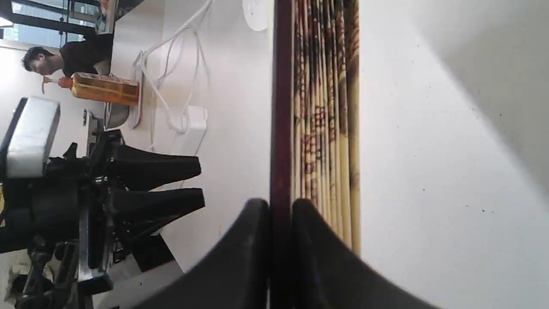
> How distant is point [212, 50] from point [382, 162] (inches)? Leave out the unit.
18.3
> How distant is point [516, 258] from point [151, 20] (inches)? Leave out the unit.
47.9
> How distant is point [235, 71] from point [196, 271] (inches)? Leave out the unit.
21.4
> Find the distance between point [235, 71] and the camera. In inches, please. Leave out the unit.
23.7
